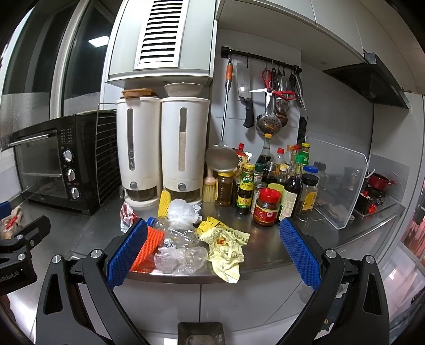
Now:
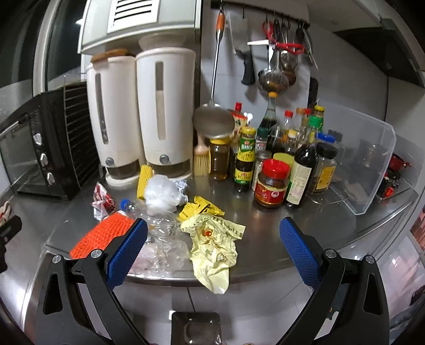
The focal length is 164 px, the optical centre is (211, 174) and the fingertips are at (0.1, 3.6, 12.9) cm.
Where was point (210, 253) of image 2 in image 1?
[226, 253]
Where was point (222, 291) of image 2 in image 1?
[235, 281]
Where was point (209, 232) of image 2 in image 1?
[222, 241]
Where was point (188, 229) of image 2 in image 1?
[206, 239]
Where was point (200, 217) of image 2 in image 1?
[216, 229]
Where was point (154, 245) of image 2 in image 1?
[182, 249]
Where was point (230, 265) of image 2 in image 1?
[240, 261]
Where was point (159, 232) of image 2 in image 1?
[185, 240]
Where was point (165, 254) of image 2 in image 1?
[191, 255]
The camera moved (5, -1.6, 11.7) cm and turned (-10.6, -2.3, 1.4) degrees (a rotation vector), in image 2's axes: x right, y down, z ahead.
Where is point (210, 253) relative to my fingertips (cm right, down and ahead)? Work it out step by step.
Match in image 1: (226, 253)
Lens distortion: too large to triangulate
Depth by eye: about 25.3 cm
Right of the camera: about -0.2 cm
Down from the camera: about 13.4 cm
Offset = (right, down, depth) - fingertips = (-0.2, 13.4, 25.3) - (0.1, 3.6, 12.9) = (-0.3, 9.8, 12.4) cm
Between the fingers? no
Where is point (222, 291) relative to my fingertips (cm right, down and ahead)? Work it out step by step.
Match in image 1: (235, 281)
Lens distortion: large, but it has little effect on this depth
With the camera's turn undone = (235, 281) rotated by (10.6, 2.3, -1.4) degrees = (241, 242)
Shift in y = 242 - 291 = -49 px
Pixels from centre = 242 - 174 = 68 px
Depth = (focal length * move down - pixels from centre * move ahead) / shift = (164 * (-1.6) - 68 * 11.7) / (-49) = (-262.4 - 795.6) / (-49) = -1058 / (-49) = 21.6 cm
Right of the camera: about 1.8 cm
Down from the camera: about 19.1 cm
Offset = (right, down, depth) - fingertips = (1.8, 19.1, 21.6) - (0.1, 3.6, 12.9) = (1.7, 15.5, 8.7) cm
Between the fingers? no
